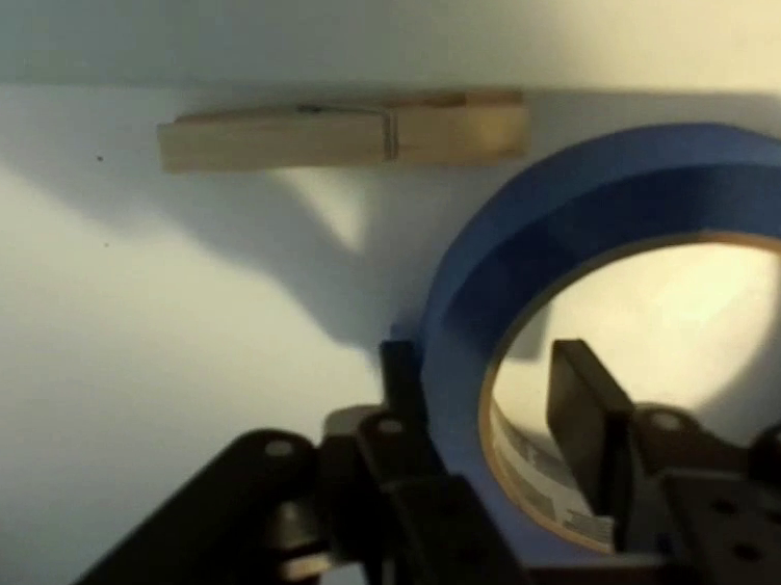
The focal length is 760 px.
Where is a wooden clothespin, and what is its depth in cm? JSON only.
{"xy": [342, 133], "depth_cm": 14.1}
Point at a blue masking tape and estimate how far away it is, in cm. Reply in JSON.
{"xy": [681, 188], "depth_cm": 12.8}
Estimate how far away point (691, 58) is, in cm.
6.9
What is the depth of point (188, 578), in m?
0.091
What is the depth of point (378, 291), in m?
0.173
